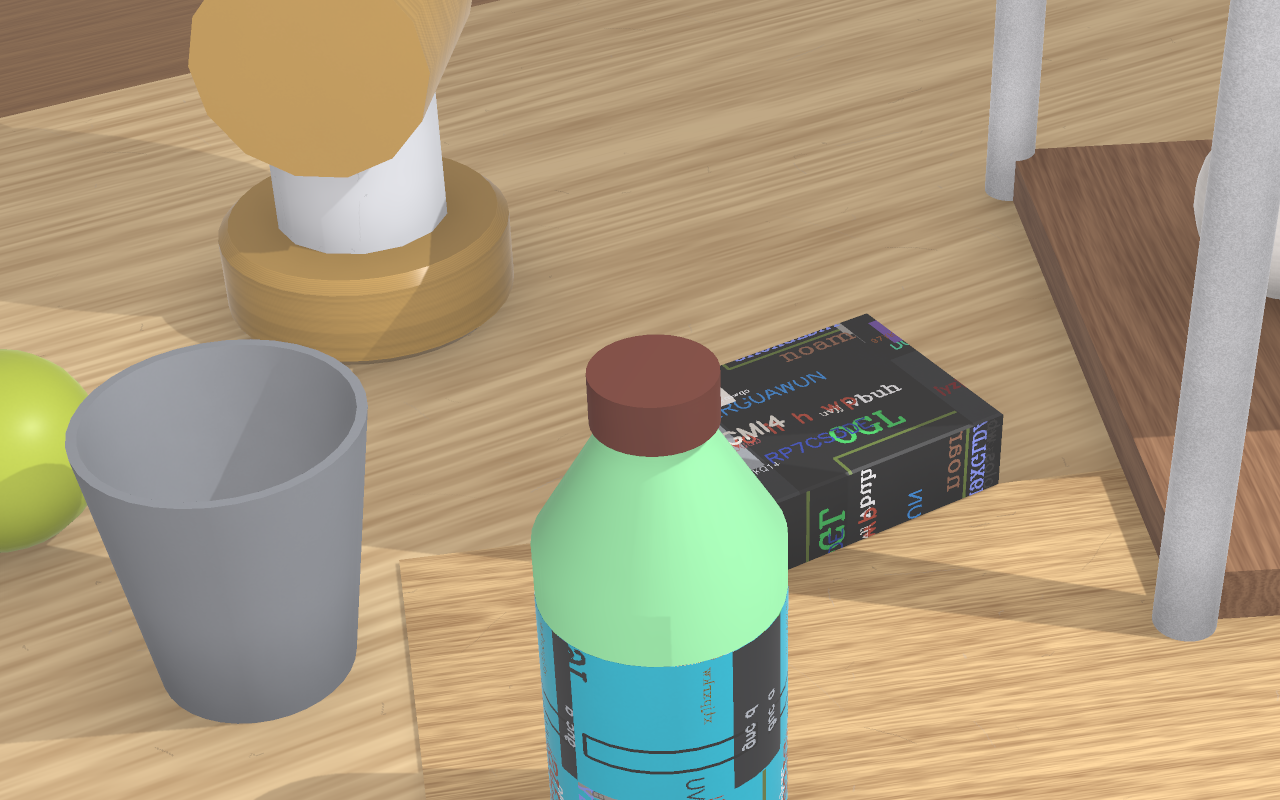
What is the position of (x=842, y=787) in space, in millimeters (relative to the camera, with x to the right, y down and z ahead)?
(55, 104, 574)

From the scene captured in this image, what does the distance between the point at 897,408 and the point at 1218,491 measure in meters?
0.117

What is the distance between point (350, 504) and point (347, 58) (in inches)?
7.24

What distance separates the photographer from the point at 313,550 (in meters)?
0.574

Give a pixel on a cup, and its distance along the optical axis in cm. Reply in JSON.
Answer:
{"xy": [245, 563], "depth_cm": 56.4}

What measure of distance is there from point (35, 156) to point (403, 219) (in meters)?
0.234

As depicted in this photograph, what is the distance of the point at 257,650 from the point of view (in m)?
0.587

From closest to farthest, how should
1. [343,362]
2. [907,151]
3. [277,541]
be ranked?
[277,541], [343,362], [907,151]

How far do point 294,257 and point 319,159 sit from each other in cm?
4.8

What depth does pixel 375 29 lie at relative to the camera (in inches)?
27.27

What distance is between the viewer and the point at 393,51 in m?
0.696

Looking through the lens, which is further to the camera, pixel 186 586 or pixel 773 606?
pixel 186 586

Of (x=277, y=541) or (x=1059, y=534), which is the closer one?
(x=277, y=541)

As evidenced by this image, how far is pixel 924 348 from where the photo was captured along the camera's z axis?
757 millimetres

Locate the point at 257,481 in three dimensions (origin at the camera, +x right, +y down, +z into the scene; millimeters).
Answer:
(-114, 24, 633)

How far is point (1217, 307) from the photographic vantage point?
0.557 meters

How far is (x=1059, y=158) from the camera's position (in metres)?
0.832

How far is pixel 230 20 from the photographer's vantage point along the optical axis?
0.697 meters
